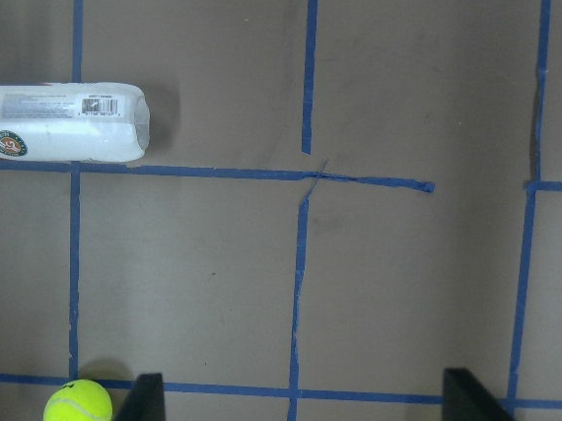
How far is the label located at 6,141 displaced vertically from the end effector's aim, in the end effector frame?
Up 9.9cm
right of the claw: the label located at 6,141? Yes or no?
No
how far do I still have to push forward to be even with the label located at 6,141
Approx. 26.9cm
